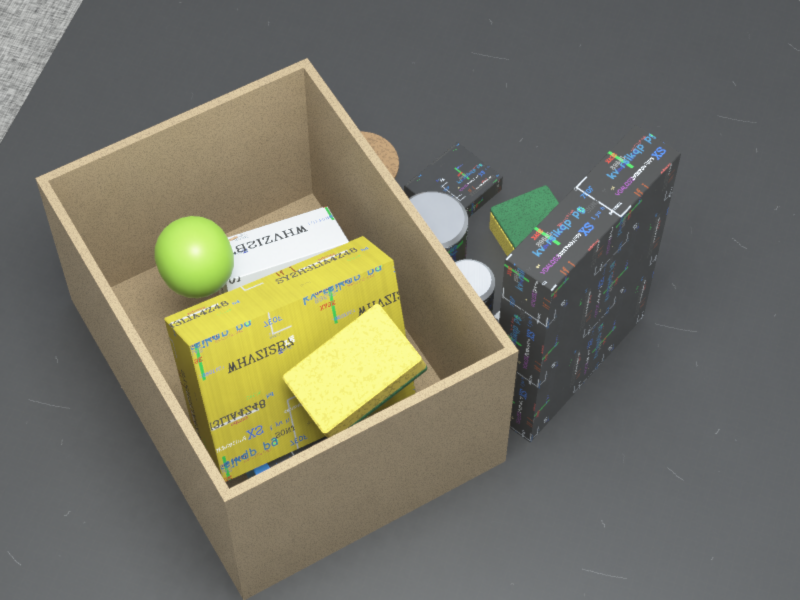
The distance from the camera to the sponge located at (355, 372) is 1.60 metres.
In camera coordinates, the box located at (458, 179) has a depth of 1.91 metres.
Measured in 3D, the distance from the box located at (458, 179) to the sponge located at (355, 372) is 0.39 metres.
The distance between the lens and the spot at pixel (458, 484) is 1.73 metres.
